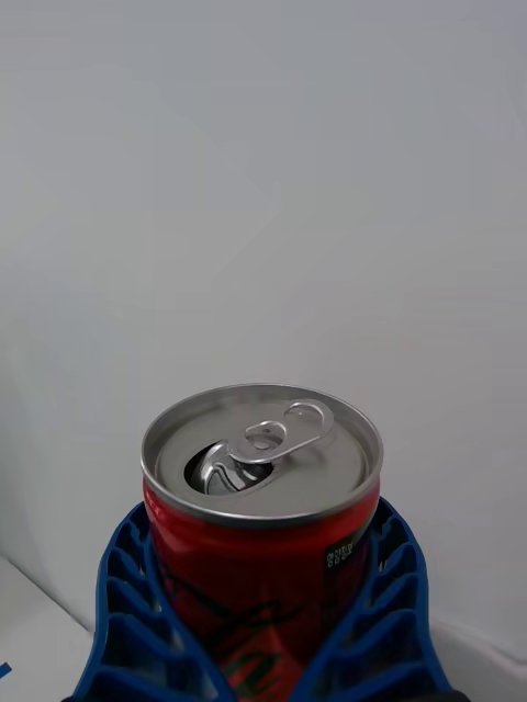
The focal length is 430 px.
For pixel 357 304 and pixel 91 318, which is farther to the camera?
pixel 91 318

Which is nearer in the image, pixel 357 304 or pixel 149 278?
pixel 357 304

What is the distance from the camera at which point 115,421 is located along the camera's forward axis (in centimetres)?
40.1

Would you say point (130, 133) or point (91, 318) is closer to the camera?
point (130, 133)

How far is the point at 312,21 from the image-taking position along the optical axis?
211mm

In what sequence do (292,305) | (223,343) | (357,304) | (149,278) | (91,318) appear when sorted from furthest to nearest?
(91,318) > (149,278) > (223,343) > (292,305) > (357,304)

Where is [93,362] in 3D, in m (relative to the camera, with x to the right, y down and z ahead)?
(-0.158, 0.010, 0.403)

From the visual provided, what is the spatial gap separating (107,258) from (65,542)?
389 millimetres

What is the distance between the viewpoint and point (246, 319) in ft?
0.898

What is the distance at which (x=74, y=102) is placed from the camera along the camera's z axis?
0.338 meters

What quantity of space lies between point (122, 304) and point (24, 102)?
208 mm

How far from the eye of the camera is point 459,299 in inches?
7.67

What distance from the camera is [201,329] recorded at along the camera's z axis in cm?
30.1

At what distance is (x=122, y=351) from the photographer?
368 millimetres

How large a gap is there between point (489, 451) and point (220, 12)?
275 mm

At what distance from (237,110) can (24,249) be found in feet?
1.002

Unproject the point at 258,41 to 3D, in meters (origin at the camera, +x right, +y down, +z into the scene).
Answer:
(-0.002, -0.169, 0.231)

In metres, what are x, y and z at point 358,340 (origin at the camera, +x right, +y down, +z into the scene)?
(0.051, -0.006, 0.228)

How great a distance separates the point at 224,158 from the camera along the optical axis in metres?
0.261

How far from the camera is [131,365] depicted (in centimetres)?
36.4

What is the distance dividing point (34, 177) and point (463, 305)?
0.392m

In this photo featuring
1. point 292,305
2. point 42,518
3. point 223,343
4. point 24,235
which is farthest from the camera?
point 42,518

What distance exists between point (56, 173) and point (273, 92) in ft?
0.774
